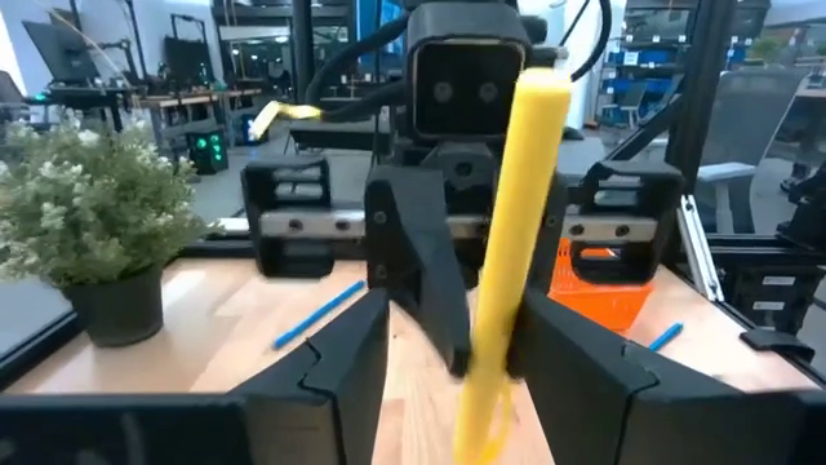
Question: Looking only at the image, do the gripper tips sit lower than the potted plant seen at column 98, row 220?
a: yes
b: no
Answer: a

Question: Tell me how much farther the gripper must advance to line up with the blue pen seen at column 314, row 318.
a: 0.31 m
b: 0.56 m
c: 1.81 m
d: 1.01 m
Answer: a

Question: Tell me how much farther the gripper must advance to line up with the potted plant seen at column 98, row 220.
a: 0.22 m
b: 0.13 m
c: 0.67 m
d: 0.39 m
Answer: a

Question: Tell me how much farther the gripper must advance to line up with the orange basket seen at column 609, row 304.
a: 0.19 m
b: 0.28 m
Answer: b

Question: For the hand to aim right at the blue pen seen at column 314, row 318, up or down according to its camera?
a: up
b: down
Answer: b

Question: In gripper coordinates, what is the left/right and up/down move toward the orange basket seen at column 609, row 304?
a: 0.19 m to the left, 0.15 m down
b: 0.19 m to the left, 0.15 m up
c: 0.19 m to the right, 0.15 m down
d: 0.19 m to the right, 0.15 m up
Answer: c

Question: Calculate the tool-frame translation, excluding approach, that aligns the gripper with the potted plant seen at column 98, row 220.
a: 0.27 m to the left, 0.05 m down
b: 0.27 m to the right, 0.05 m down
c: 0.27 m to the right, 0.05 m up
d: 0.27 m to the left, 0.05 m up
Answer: a

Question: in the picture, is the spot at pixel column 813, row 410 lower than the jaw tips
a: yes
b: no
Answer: a

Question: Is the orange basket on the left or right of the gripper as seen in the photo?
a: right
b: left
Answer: a

